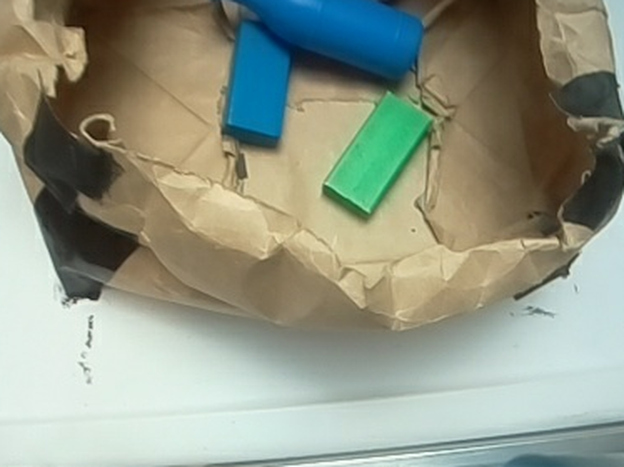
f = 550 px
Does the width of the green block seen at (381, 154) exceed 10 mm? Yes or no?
Yes
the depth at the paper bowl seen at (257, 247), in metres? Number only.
0.183
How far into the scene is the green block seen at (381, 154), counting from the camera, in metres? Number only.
0.287
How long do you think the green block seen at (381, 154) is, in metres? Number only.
0.065
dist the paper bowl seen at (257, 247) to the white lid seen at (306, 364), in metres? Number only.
0.114
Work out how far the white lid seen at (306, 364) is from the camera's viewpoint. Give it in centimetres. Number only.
28.3
